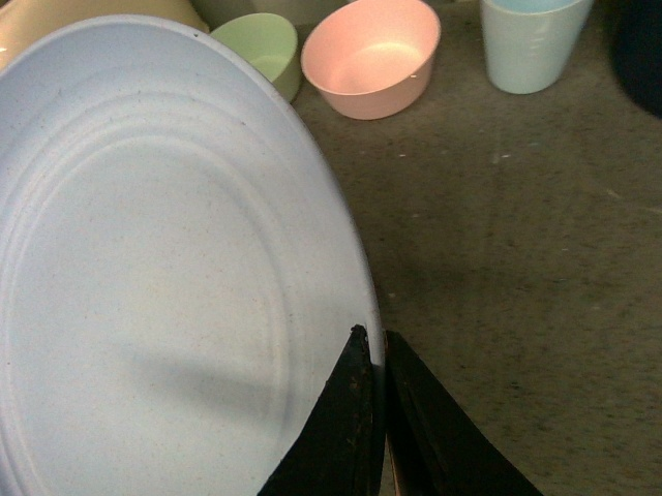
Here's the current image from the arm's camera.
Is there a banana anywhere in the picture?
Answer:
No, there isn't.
Find the distance between pixel x=64, y=338 and the light blue plate near x=155, y=269. Answer in centimetres.
Answer:
5.6
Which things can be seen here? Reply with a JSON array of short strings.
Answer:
["pale round plate", "black gripper fingers", "green cup or bowl", "pink cup or bowl", "light blue cup", "dark object at the right edge", "yellowish object at the top left", "speckled grey-brown surface"]
Which of the light blue plate near x=155, y=269 and pixel x=311, y=296 is the camera farther from?
Answer:
light blue plate near x=155, y=269
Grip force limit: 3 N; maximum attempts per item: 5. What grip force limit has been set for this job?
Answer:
The grip force limit is 3 N.
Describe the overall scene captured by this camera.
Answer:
A black gripper holds a pale, round plate by its rim, tilted over a speckled grey-brown surface. Behind it, near the top of the view, stand some cups or bowls in green, pink and light blue, along with a dark object at the right edge.
Guess how far pixel x=61, y=17 is from the lens. Answer in centimetres.
Answer:
30.5
What's the z-distance of pixel x=450, y=52 from the camera (centimetres)?
Answer:
37.4
